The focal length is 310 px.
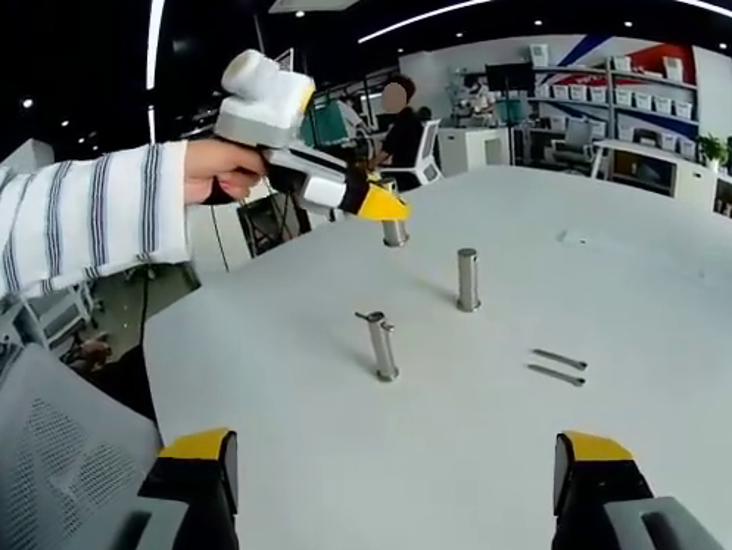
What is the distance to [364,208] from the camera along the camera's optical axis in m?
0.26

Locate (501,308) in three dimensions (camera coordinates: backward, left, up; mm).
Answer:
(-306, -143, -34)

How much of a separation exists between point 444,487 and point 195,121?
213.85 inches

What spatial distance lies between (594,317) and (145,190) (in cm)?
42.9

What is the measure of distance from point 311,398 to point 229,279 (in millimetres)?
343

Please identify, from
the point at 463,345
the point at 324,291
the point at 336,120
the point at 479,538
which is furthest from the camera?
the point at 336,120

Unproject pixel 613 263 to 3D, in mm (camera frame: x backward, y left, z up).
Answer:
(-339, -348, 24)

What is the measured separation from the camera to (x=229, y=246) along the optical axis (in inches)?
72.05

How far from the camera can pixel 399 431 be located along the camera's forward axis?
0.20 meters

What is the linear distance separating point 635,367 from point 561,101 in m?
6.21

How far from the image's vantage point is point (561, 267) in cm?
35.5

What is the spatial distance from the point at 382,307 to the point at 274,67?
0.881 ft

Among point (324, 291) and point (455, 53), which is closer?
point (324, 291)

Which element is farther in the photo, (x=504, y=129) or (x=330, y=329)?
(x=504, y=129)

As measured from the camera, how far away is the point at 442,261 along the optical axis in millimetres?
425

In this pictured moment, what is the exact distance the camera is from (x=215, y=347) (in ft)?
1.11

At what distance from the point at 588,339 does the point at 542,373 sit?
7.0 centimetres

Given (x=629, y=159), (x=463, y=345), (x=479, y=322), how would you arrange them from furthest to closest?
1. (x=629, y=159)
2. (x=479, y=322)
3. (x=463, y=345)

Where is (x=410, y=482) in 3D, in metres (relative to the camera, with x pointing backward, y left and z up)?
(-0.165, -0.027, -0.131)

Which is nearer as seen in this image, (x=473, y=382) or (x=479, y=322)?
(x=473, y=382)

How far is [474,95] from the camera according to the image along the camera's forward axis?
4.18 meters

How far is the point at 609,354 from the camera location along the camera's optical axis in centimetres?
21.3

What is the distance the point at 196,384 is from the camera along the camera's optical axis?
284 millimetres
